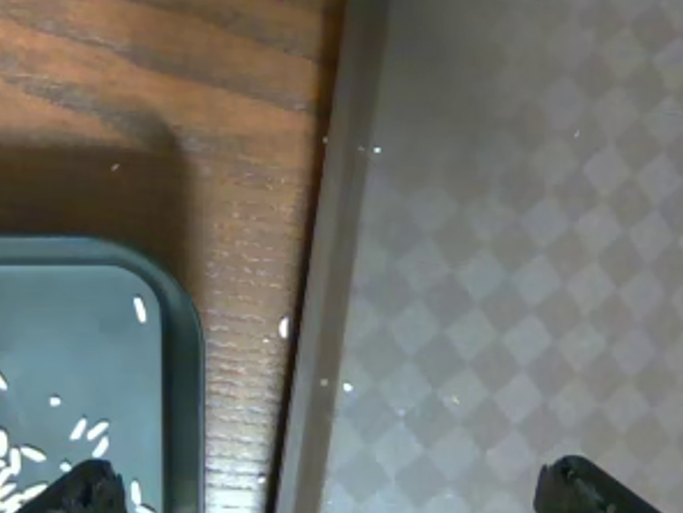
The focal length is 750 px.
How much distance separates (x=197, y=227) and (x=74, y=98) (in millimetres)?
47

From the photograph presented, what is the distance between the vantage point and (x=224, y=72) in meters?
0.204

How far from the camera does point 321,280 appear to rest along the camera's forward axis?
8.31 inches

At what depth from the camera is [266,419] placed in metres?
0.213

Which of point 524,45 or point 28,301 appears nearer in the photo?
point 28,301

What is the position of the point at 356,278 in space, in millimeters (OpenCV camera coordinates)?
(4, 6, 213)

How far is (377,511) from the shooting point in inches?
8.62

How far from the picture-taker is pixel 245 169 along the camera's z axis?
0.679 ft

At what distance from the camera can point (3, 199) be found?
7.64 inches

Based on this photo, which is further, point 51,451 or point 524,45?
point 524,45

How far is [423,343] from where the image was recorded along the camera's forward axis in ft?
0.716

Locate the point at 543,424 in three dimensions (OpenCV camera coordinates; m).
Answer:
(0.061, 0.050, 0.228)

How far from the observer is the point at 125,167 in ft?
0.656

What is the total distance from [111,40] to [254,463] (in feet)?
0.403

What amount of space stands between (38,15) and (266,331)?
10.4 centimetres

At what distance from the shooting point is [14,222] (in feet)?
0.640

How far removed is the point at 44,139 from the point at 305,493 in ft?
0.395

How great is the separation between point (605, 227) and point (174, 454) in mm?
142

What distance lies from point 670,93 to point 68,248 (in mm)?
182

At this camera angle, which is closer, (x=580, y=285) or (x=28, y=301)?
(x=28, y=301)

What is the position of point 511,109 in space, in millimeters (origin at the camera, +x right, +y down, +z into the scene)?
(50, -43, 219)
